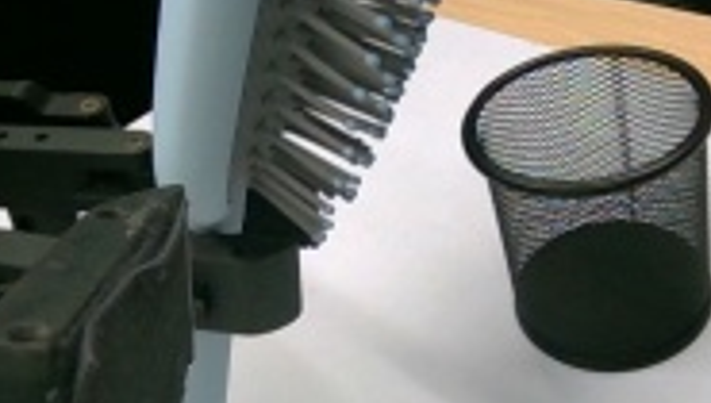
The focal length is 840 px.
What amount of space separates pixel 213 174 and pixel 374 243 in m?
0.281

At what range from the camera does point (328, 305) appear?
0.402 m

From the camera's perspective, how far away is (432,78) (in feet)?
1.746

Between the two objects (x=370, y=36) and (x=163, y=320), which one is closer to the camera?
(x=163, y=320)

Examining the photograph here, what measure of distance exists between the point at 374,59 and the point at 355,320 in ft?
0.867

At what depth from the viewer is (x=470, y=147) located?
11.86 inches

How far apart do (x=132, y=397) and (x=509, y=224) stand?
0.772 ft

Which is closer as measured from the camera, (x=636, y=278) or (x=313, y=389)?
(x=636, y=278)

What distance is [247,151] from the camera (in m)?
0.149

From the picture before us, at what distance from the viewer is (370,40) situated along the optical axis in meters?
0.138

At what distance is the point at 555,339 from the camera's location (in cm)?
32.8

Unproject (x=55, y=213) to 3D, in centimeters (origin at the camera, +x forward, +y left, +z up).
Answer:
(21.4, 7.5, -0.3)

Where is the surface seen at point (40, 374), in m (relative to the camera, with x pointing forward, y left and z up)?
(0.065, 0.024, -0.013)

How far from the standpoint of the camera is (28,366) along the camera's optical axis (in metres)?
0.065

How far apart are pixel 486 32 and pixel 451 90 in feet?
0.229

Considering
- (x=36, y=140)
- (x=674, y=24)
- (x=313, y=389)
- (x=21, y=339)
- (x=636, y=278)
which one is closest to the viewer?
(x=21, y=339)

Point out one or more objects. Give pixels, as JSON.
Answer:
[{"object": "black wire-mesh cup", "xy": [593, 201]}]

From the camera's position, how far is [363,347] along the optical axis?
374 mm
